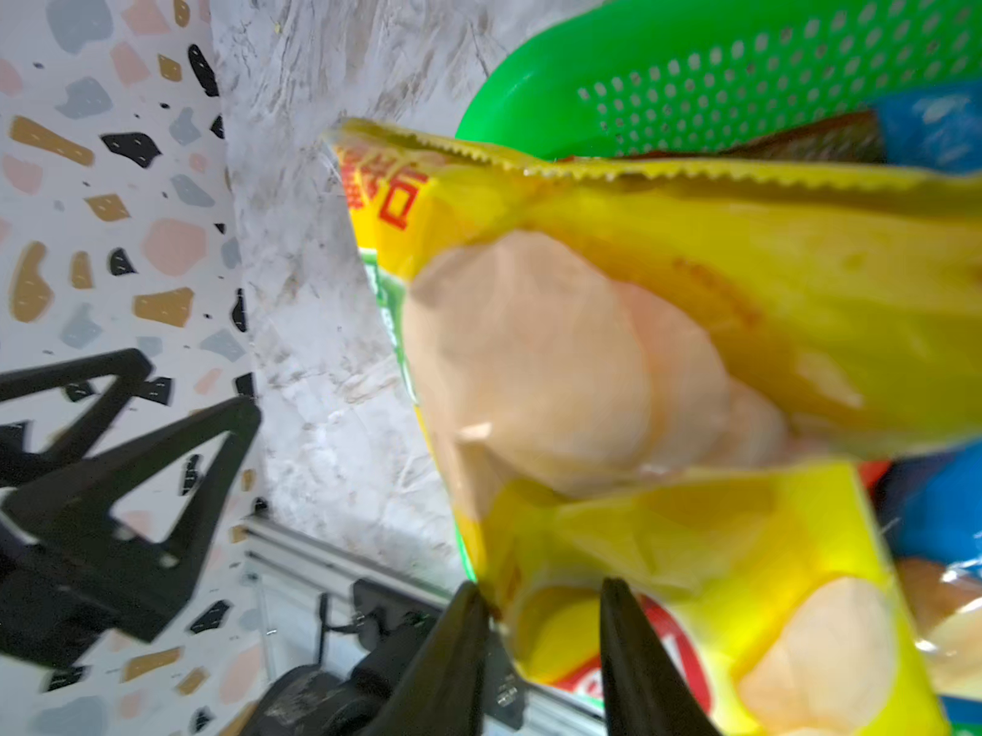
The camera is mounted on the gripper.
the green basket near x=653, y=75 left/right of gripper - Right.
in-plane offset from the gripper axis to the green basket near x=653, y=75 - Right: 0.04 m, up: 0.11 m.
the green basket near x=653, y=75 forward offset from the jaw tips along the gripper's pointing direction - 0.13 m.
